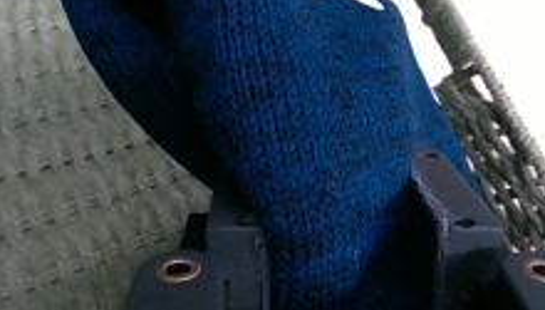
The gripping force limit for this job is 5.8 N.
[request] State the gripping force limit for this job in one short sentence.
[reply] The gripping force limit is 5.8 N.
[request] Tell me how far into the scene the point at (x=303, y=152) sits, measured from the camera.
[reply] 85mm
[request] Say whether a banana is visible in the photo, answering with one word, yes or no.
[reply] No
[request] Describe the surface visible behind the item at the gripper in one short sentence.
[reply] It is a grey-green surface with a woven look.
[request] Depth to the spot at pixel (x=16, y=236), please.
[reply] 241mm
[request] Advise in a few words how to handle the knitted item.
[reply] Grip gently and avoid snagging the knit.
